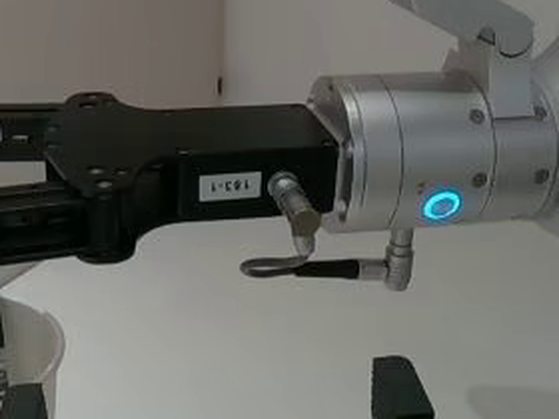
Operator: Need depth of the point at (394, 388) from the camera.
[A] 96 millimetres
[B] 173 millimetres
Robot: [B]
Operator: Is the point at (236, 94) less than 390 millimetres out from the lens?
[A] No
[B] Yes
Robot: [A]
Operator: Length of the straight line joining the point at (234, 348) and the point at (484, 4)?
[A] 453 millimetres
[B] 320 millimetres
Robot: [B]
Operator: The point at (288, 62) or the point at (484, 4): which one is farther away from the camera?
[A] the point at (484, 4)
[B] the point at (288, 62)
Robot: [B]
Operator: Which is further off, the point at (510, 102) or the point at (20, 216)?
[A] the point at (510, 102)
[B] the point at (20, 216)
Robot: [A]
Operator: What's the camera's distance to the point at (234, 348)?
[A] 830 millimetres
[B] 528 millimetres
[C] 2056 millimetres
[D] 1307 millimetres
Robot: [B]
